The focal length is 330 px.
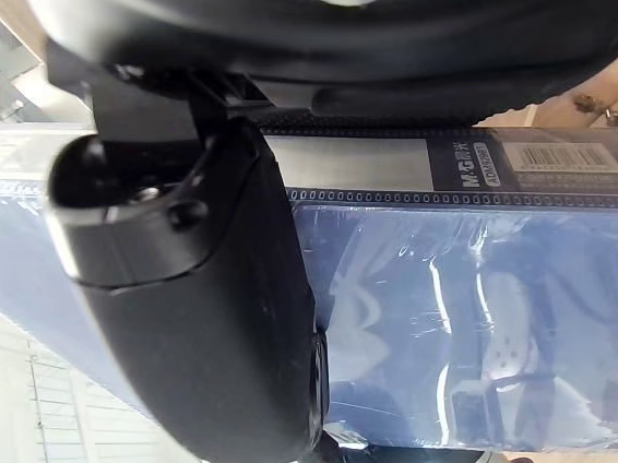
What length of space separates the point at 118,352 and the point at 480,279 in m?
0.091

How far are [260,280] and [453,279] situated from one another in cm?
6.1

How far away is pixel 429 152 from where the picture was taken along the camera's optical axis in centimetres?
9.7

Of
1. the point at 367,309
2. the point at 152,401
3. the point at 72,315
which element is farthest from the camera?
the point at 72,315

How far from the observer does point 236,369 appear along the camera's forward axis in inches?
2.55

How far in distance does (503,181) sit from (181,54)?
0.082 meters

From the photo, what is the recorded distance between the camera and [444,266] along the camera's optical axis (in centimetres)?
9.3

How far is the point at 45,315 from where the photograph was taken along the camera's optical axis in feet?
0.483

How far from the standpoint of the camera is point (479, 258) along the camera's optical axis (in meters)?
0.089

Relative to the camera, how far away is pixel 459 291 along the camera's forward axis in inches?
3.84

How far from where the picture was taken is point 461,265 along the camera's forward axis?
92 millimetres

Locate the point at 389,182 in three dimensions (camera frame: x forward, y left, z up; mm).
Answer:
(89, -22, 13)

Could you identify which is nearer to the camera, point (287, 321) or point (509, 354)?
point (287, 321)

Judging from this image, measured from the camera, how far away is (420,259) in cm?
9.2

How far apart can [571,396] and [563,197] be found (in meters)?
0.098

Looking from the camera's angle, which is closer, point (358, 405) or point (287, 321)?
point (287, 321)

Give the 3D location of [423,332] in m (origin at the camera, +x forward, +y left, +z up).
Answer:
(0.112, -0.039, -0.035)
